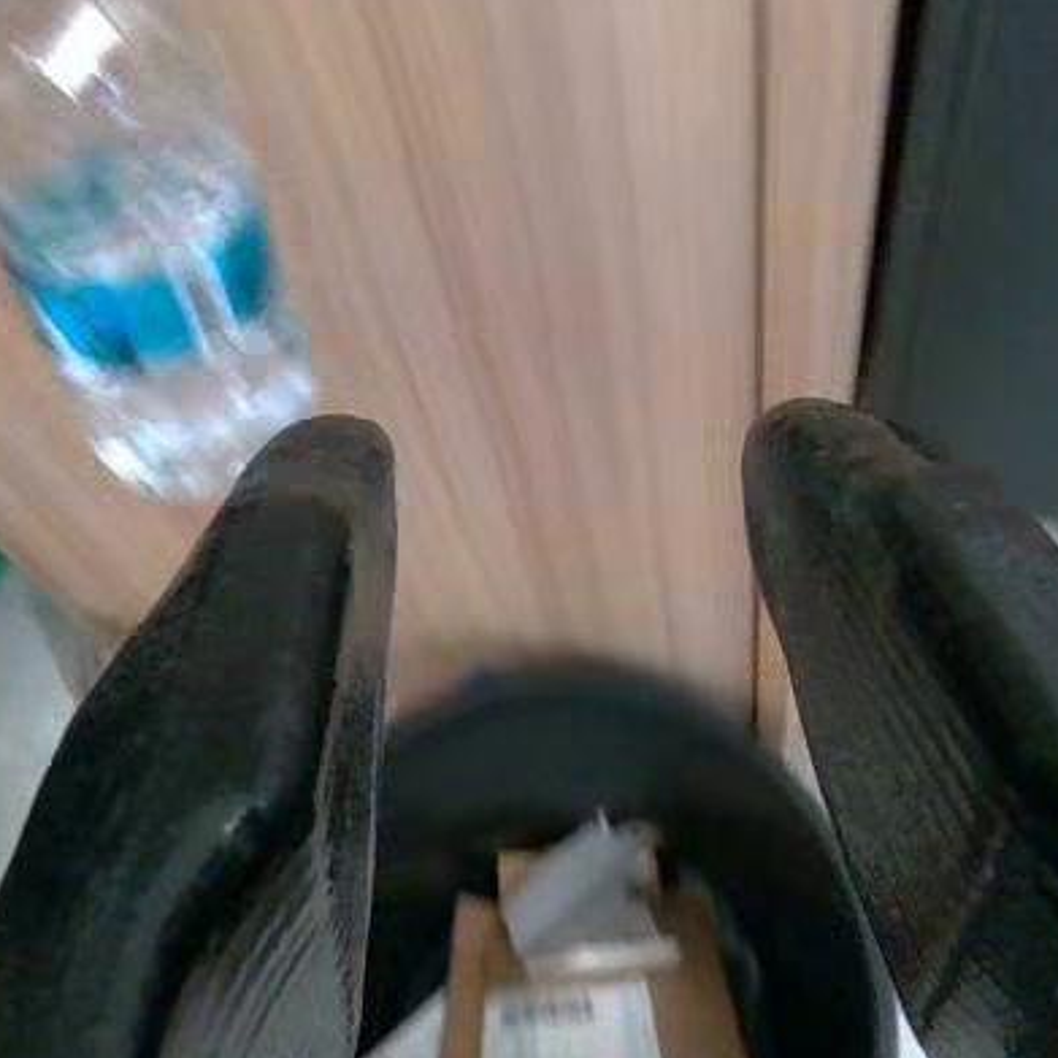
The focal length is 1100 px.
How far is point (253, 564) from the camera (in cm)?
6.7
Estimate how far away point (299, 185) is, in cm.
32.1
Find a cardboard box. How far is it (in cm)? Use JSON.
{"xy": [621, 1043], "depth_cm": 54.9}
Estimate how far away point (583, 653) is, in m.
0.547
